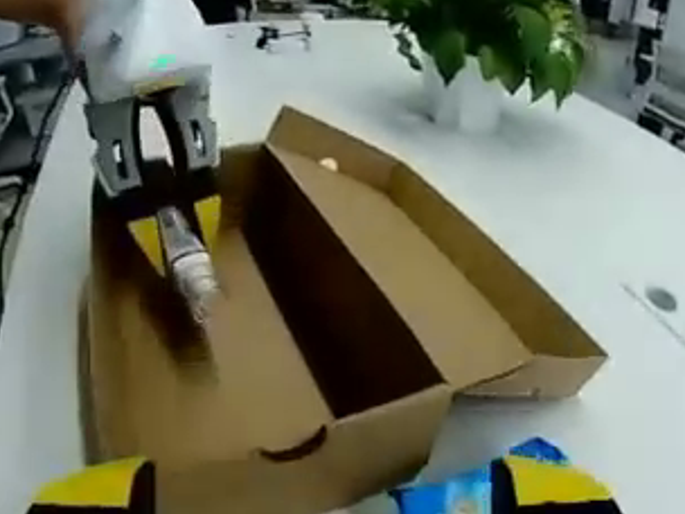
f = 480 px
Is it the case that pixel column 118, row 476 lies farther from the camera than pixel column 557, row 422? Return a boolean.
false
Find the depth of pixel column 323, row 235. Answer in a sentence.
Measured from the camera, pixel column 323, row 235 is 0.318 m away.
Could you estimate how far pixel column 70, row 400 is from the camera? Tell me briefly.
The depth at pixel column 70, row 400 is 0.276 m.
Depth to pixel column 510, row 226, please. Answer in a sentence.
Seen from the camera, pixel column 510, row 226 lies at a depth of 0.501 m.
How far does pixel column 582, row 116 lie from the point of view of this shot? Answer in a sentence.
Looking through the camera, pixel column 582, row 116 is about 0.915 m away.
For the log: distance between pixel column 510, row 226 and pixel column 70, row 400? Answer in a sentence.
The straight-line distance between pixel column 510, row 226 and pixel column 70, row 400 is 0.453 m.
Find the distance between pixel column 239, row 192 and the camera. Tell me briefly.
The depth at pixel column 239, row 192 is 0.429 m.
